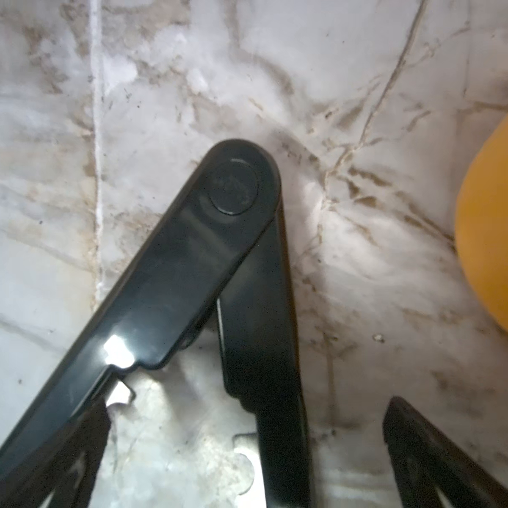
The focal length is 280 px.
> Robot, is the black pruning pliers seen at (180, 263) under 100 mm from your finger tips? (yes/no)
yes
